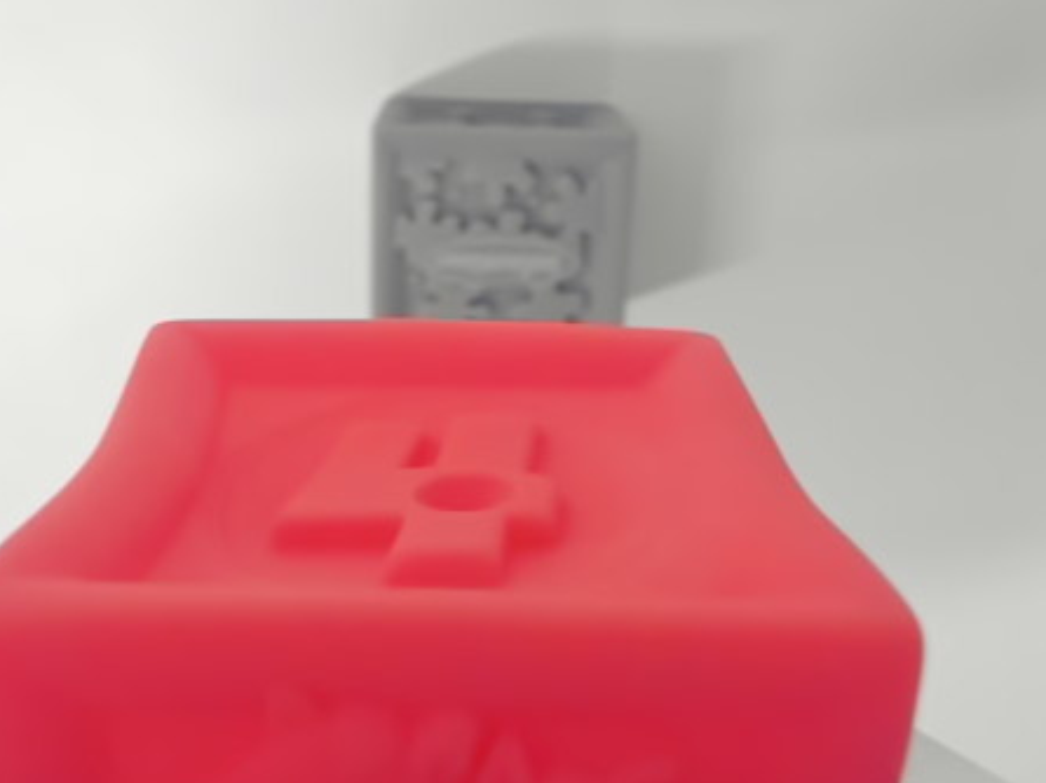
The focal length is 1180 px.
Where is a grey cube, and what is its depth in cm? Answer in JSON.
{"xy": [503, 195], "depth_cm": 25.2}
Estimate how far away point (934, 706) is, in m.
0.35
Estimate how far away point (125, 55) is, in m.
0.30
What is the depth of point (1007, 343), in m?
0.32
